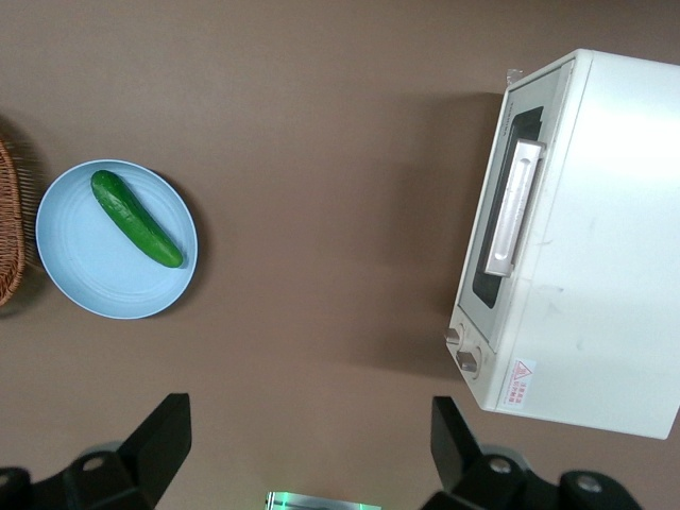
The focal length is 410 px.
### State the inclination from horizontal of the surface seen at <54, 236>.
23°

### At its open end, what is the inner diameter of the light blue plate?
0.214 m

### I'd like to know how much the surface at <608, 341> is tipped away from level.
1°

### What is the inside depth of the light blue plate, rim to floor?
0.019 m

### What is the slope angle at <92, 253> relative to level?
1°

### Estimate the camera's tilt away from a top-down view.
12°

